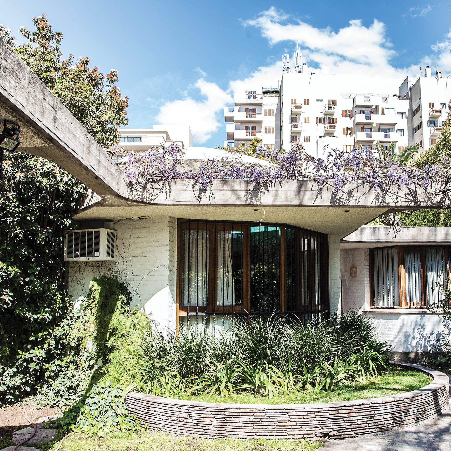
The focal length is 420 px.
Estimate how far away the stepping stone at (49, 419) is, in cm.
537.5
